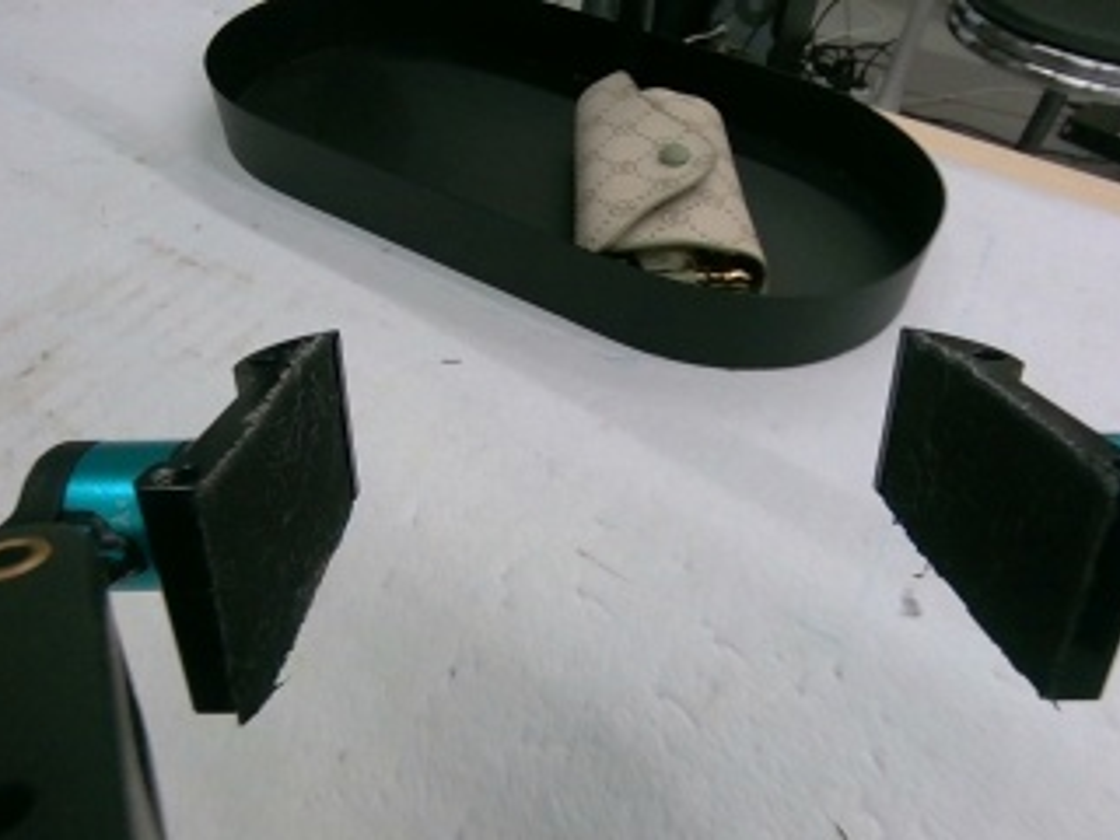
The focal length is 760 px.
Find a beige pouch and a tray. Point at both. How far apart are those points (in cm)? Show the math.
Beige pouch: at (663, 208), depth: about 24.9 cm
Tray: at (400, 99), depth: about 34.4 cm
Difference across the image: about 13.0 cm
Depth difference = 34.4 - 24.9 = 9.5 cm
Total distance = sqrt(difference across the image^2 + depth difference^2) = sqrt(13.0^2 + 9.5^2) = 16.1 cm
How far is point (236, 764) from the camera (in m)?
0.153
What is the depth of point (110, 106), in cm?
32.8
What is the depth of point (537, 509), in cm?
19.9
